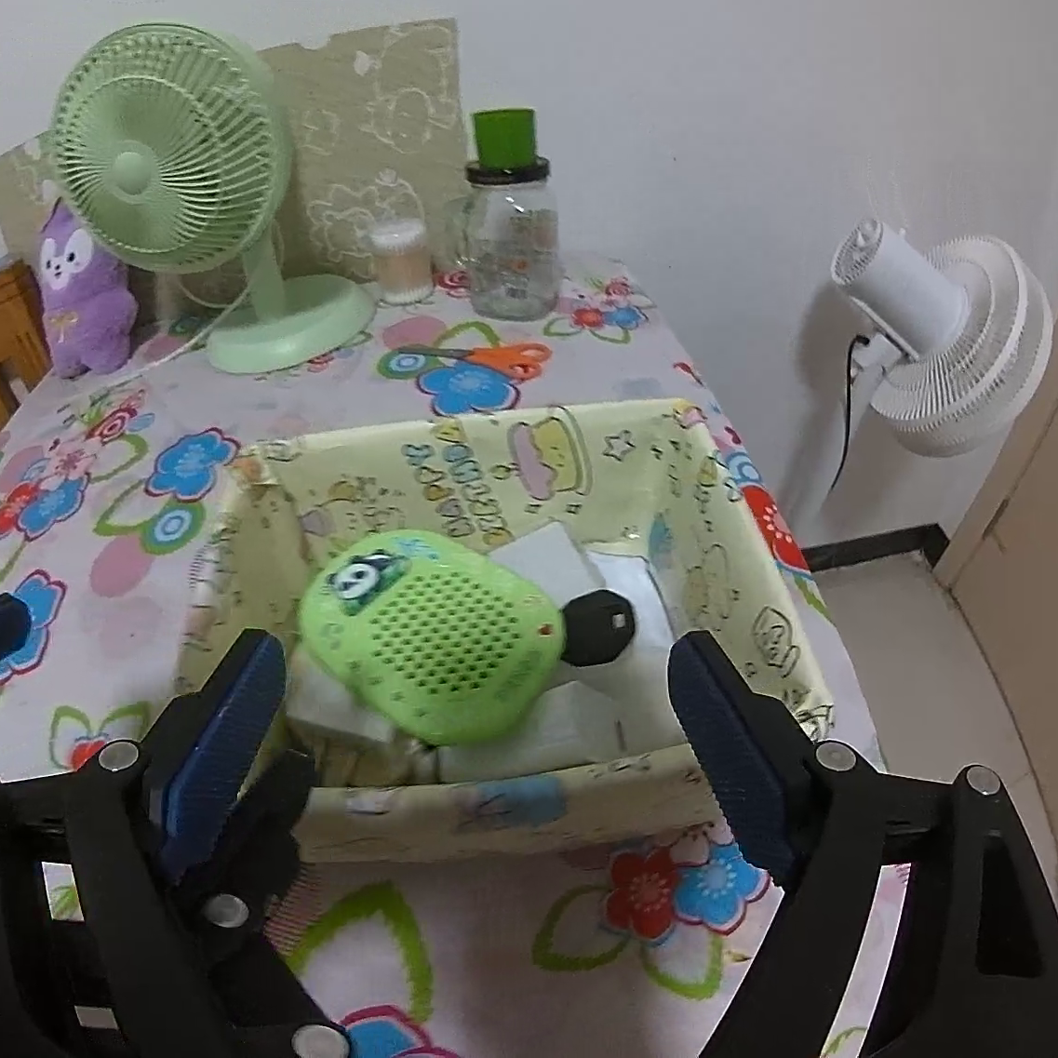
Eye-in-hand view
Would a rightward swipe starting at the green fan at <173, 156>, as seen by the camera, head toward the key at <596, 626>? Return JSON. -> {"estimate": "yes"}
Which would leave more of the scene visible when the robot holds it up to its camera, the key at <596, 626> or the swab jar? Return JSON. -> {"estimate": "the key"}
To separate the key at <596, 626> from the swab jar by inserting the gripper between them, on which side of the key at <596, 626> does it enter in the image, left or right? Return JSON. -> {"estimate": "left"}
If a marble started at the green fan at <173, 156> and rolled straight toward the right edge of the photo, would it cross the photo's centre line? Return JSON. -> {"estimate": "yes"}
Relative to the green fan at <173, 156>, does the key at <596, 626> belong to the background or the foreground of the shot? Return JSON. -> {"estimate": "the foreground"}
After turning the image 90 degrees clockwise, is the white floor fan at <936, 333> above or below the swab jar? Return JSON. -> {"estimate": "below"}
